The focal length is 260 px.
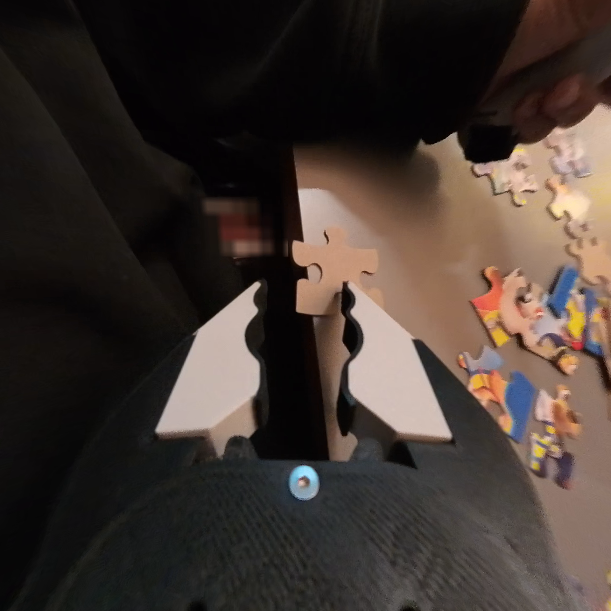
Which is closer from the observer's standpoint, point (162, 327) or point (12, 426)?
point (12, 426)

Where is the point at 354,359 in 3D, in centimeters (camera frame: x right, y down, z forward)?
(1.6, 1.8, 8.4)

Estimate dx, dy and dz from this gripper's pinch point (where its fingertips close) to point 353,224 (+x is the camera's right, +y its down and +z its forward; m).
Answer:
(0.032, -0.040, 0.019)

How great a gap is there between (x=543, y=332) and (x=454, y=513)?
9.15 inches

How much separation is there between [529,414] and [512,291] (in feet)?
0.30

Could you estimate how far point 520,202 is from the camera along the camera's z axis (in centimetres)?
23.0

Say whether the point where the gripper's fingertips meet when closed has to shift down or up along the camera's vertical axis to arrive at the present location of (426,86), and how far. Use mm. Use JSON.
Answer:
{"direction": "up", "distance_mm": 113}

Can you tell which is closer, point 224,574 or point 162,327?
point 224,574

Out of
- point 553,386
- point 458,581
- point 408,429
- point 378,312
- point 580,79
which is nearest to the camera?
point 458,581

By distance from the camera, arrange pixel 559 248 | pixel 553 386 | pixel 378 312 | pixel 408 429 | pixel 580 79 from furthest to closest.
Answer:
pixel 559 248, pixel 553 386, pixel 580 79, pixel 378 312, pixel 408 429

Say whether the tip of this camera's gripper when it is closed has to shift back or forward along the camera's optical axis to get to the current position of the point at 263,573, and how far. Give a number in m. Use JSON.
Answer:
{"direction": "back", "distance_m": 0.113}

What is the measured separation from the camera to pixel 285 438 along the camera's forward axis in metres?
0.15

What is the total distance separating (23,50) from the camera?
0.10 metres

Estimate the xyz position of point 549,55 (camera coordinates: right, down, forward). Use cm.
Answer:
(12.8, -13.1, 13.4)

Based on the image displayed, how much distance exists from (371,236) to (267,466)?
0.15 metres

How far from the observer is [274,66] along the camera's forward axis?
137 mm

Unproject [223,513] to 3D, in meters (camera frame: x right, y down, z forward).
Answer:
(-0.015, 0.037, 0.046)

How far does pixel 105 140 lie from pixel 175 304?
7.8 centimetres

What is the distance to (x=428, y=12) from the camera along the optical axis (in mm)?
125

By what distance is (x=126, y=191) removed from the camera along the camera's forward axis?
4.89 inches

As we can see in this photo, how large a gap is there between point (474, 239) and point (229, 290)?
193mm

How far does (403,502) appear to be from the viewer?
4.7 cm

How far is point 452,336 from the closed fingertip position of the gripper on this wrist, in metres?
0.11

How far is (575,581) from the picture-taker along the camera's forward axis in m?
0.17

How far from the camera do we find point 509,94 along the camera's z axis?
15.0cm

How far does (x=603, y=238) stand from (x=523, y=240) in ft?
0.39
